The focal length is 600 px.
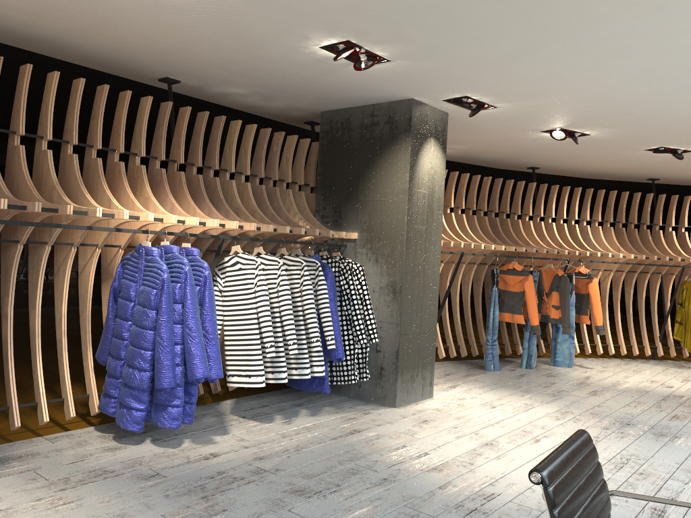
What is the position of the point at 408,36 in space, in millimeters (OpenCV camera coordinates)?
(408, -1370, 3865)

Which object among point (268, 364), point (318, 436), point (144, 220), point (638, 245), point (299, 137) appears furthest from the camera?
point (638, 245)

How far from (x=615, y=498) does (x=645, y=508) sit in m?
0.17

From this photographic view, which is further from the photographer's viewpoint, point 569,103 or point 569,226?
point 569,226

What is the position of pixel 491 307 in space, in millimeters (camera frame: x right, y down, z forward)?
(1805, 732, 7393)

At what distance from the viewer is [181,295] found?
3994mm

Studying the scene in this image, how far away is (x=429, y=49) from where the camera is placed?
161 inches

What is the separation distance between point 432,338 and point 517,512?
2.59m

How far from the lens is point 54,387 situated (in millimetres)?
5453

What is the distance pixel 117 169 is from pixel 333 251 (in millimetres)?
2169

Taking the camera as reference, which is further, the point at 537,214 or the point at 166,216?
the point at 537,214

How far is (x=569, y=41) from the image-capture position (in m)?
3.79

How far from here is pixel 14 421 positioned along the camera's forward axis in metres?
3.91

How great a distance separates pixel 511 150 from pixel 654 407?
342 centimetres

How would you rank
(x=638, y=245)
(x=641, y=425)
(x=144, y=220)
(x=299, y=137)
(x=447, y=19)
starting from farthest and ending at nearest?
(x=638, y=245) > (x=299, y=137) > (x=641, y=425) > (x=144, y=220) > (x=447, y=19)

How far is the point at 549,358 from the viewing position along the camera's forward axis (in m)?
8.63

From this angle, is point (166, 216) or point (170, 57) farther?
point (170, 57)

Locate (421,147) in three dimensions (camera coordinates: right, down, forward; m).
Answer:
(0.70, -0.93, 5.49)

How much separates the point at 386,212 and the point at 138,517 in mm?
3344

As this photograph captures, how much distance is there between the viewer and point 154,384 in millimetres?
4098

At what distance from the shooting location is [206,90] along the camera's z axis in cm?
547

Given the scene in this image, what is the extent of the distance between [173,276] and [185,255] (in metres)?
0.28

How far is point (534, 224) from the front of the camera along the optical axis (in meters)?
8.76
